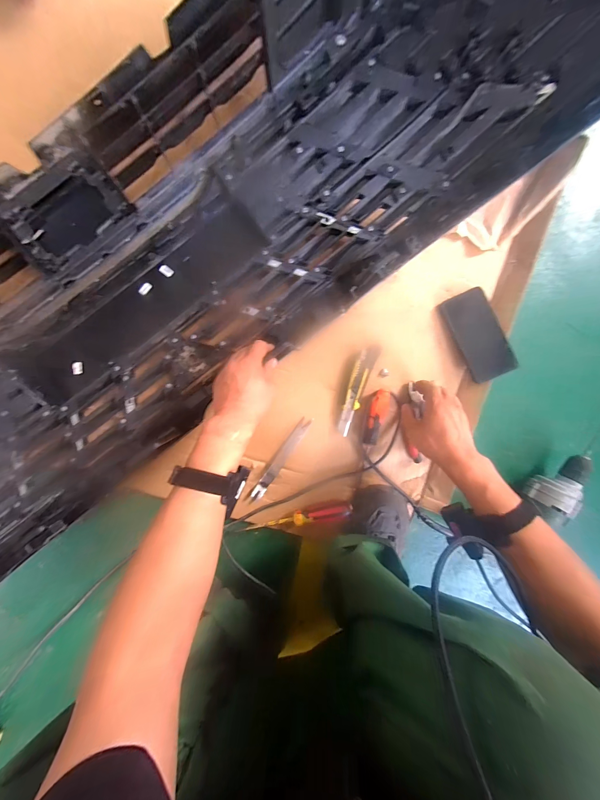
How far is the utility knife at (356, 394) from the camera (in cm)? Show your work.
Edge pixels: (372, 346), (338, 432)
Real size parallel to the image plane ≈ 17.2 cm
Apparent size = sqrt((372 - 338)^2 + (432 - 346)^2) = 92 px
Focal length ≈ 280 px
Distance from the camera = focal length * real size / apparent size = 280 * 17.2 / 92 = 52.3 cm
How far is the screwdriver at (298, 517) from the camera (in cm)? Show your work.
Edge pixels: (244, 528), (352, 510)
Real size parallel to the image plane ≈ 20.3 cm
Apparent size = sqrt((352 - 244)^2 + (528 - 510)^2) = 109 px
Distance from the camera = focal length * real size / apparent size = 280 * 20.3 / 109 = 52.1 cm
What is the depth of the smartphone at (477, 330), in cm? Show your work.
Edge pixels: (456, 295), (497, 377)
Real size parallel to the image plane ≈ 16.9 cm
Apparent size = sqrt((497 - 456)^2 + (377 - 295)^2) = 92 px
Distance from the camera = focal length * real size / apparent size = 280 * 16.9 / 92 = 51.4 cm
